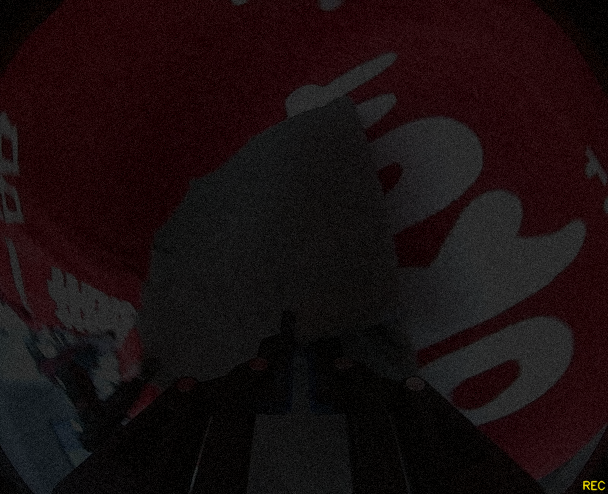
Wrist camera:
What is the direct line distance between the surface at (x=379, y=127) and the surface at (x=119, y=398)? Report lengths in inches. About 15.2 inches
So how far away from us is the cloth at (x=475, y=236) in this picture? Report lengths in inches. About 4.2 inches
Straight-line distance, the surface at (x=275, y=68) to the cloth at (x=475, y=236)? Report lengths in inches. About 8.6 inches
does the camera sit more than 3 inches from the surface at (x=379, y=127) Yes
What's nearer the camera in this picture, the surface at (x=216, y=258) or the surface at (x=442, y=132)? The surface at (x=442, y=132)
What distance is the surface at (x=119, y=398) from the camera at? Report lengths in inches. About 7.4 inches
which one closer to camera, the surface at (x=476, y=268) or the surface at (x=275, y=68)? The surface at (x=476, y=268)
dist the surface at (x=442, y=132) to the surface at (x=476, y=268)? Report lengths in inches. About 3.5 inches
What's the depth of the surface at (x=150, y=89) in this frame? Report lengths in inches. About 5.3 inches
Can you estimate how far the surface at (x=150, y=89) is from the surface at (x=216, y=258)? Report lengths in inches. About 7.1 inches
